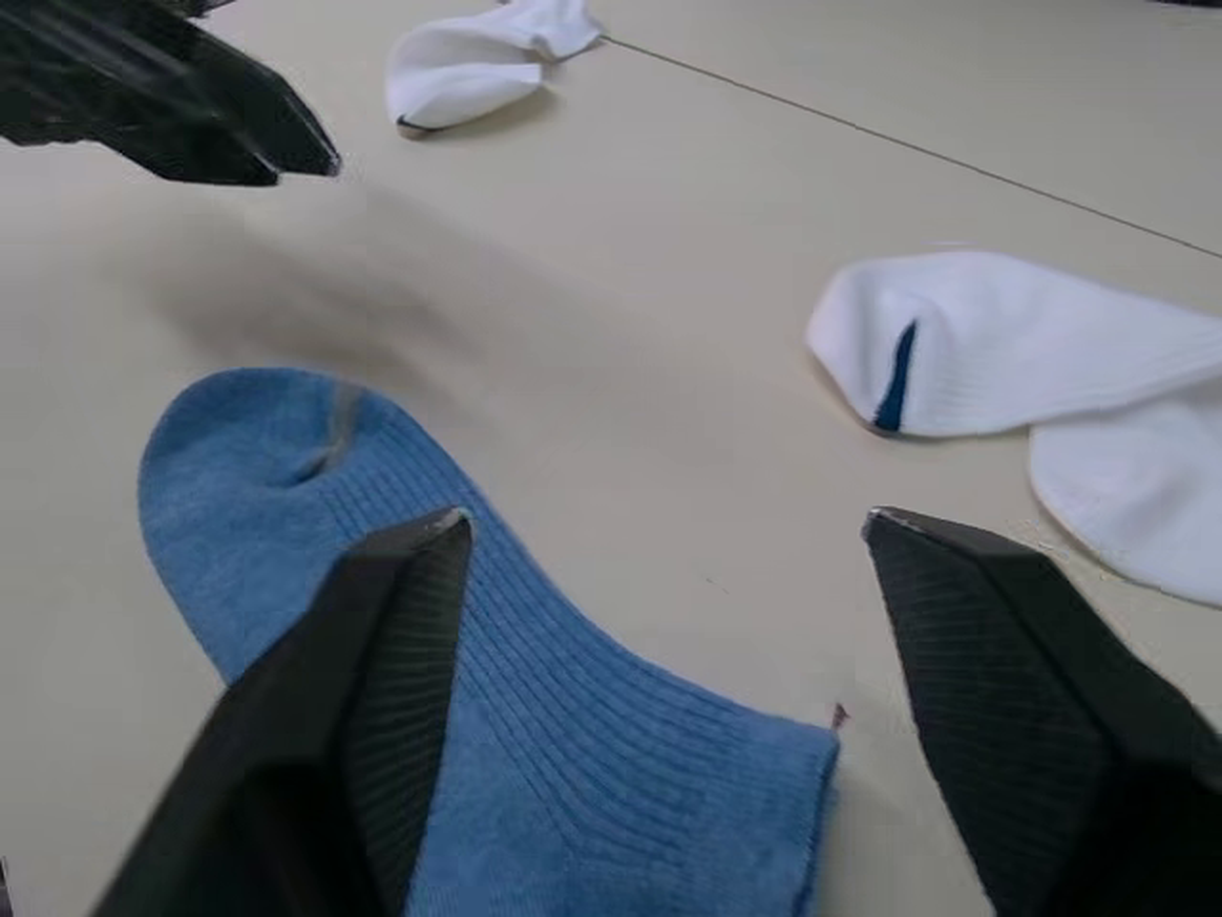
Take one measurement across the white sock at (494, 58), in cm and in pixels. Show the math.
Physical size ≈ 13.1 cm
Edges: (385, 88), (599, 31)
Size in the image = √((599 − 385)² + (88 − 31)²) = 221 px
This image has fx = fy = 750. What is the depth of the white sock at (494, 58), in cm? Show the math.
Distance = focal length × physical size / size in the image = 750 × 13.1 / 221 = 44.5 cm
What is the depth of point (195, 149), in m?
0.21
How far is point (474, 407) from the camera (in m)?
0.24
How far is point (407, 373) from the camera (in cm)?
25.9
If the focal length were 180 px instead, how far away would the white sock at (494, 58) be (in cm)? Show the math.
Distance = focal length × physical size / size in the image = 180 × 13.1 / 221 = 10.7 cm
